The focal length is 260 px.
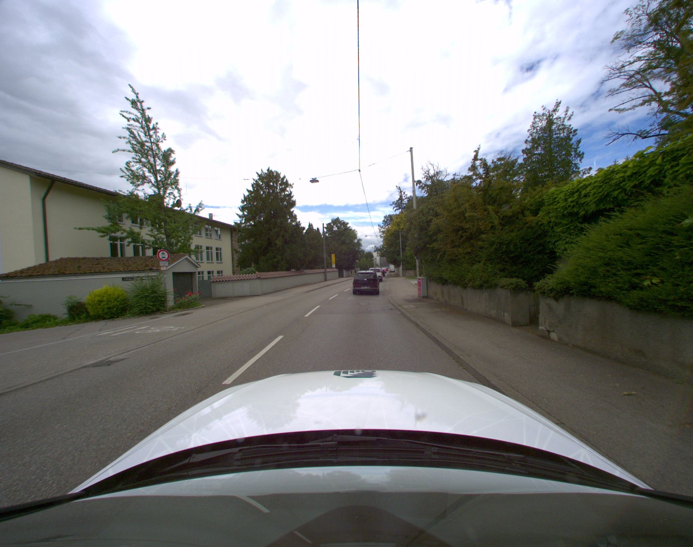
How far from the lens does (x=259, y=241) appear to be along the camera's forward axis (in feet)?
94.0

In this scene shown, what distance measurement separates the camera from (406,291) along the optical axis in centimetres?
1921

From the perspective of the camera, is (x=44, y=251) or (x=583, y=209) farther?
(x=44, y=251)

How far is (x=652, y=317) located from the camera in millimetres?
3217

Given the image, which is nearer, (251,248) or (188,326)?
(188,326)

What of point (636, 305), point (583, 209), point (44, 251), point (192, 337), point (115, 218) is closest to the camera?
point (636, 305)

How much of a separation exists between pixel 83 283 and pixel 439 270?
16780 millimetres

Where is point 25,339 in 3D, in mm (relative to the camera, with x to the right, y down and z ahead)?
(-10594, 2181, 8438)

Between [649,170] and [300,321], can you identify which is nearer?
[649,170]

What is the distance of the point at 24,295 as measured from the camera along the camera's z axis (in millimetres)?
12079

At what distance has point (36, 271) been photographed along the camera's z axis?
1312 cm

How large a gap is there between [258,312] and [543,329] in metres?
10.3

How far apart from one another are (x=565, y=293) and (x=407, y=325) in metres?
3.89

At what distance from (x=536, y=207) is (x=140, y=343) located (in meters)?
11.5

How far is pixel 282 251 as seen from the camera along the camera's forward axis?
28.8 meters

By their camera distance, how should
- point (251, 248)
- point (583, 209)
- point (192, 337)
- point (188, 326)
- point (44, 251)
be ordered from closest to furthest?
point (583, 209), point (192, 337), point (188, 326), point (44, 251), point (251, 248)

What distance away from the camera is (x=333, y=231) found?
6646cm

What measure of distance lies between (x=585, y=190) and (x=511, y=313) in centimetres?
298

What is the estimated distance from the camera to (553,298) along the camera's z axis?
4.81 meters

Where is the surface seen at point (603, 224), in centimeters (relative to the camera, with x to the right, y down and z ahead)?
(392, -73, 403)

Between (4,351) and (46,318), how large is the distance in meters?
7.37

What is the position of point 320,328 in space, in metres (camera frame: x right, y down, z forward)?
(-0.89, 1.62, 7.59)

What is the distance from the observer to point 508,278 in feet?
21.8
